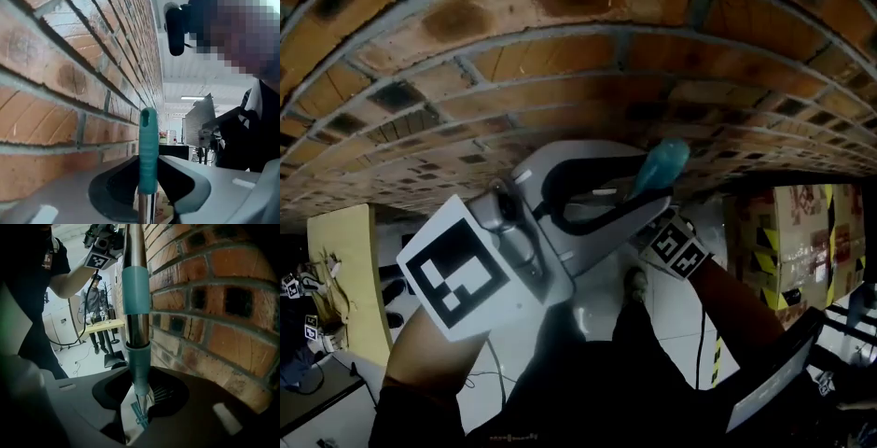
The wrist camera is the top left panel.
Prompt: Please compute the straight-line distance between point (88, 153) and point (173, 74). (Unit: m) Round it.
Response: 2.82 metres

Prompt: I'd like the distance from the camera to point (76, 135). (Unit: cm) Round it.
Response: 11 centimetres

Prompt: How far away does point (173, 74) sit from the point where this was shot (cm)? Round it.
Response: 243 centimetres

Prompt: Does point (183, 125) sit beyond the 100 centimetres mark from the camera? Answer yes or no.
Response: yes

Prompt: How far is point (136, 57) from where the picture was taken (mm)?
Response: 320 millimetres

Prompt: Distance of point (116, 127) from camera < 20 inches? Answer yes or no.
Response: yes

